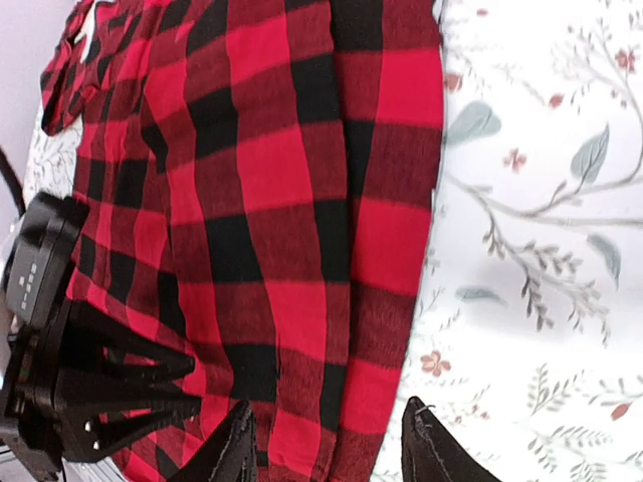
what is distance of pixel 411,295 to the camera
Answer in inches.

~5.9 in

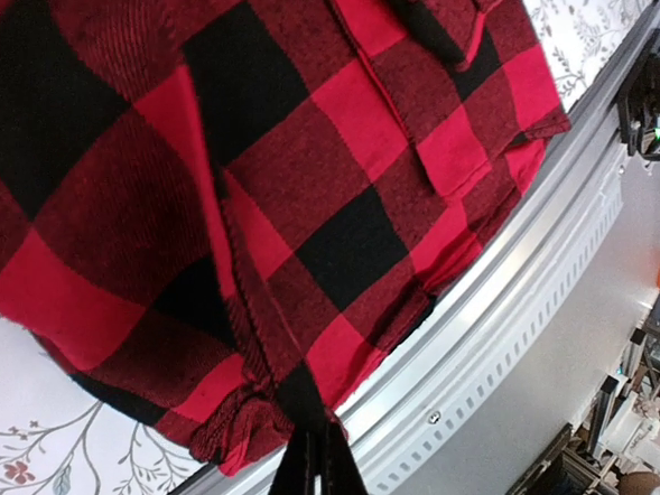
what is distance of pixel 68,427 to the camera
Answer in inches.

~4.7 in

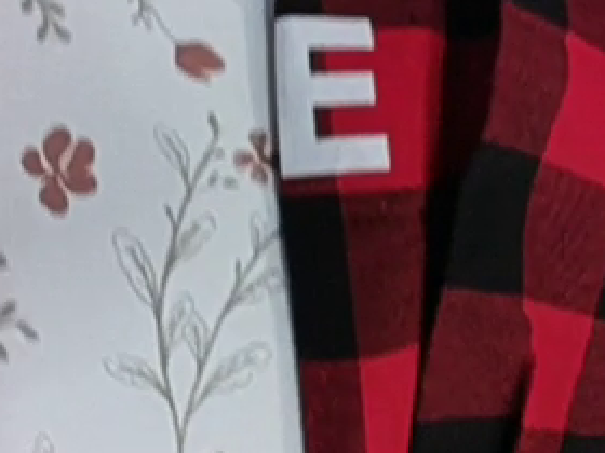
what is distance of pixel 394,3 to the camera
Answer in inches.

~6.7 in

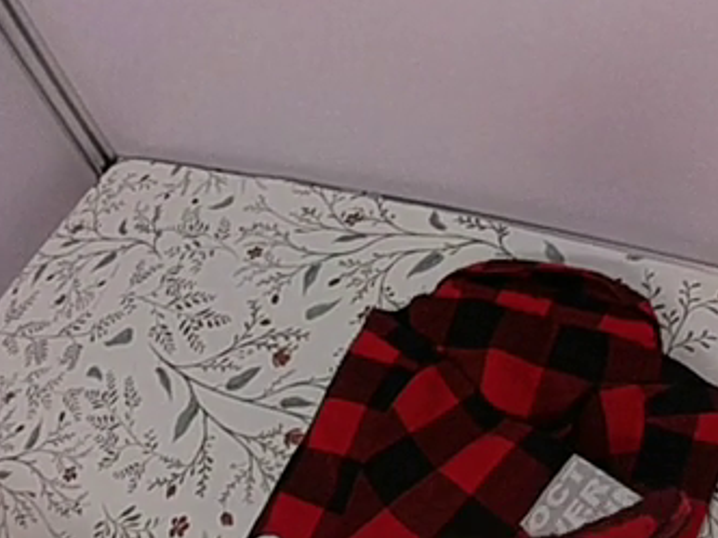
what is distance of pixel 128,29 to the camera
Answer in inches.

~26.6 in

